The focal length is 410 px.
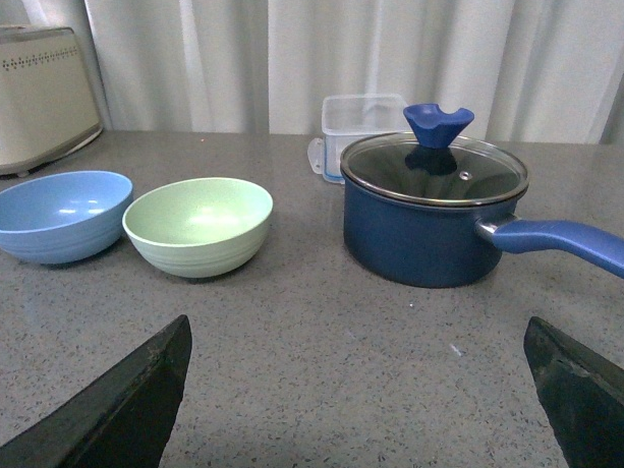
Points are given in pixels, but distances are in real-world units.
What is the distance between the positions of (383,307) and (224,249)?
0.137 m

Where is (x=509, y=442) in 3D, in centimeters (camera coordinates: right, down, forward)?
(11.4, 12.0, 22.9)

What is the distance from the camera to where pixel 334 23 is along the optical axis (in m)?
0.658

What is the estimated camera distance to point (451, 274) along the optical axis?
0.341 m

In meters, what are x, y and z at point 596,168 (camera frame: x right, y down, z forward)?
(0.428, -0.099, 0.601)

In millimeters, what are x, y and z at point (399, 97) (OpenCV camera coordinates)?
(149, -233, 688)

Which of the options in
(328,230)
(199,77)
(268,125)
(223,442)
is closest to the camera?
(223,442)

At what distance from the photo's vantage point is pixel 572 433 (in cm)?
8.3

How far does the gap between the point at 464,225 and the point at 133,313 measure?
27.3 cm

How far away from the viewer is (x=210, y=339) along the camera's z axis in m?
0.302

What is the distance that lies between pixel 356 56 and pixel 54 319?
57.9 centimetres

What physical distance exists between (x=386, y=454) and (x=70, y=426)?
202mm

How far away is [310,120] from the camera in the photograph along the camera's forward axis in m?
0.736

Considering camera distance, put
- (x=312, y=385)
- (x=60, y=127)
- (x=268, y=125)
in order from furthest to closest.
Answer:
(x=268, y=125) → (x=60, y=127) → (x=312, y=385)

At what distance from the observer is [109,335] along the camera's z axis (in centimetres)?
30.8

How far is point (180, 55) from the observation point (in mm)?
694

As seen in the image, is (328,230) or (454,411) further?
(328,230)

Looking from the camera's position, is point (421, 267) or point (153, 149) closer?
point (421, 267)

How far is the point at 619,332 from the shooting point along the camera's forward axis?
11.99 inches

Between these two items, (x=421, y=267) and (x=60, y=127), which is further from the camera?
(x=60, y=127)

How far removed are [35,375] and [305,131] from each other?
0.576 metres

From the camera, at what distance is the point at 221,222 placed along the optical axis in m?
0.426

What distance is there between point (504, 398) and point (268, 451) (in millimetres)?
151
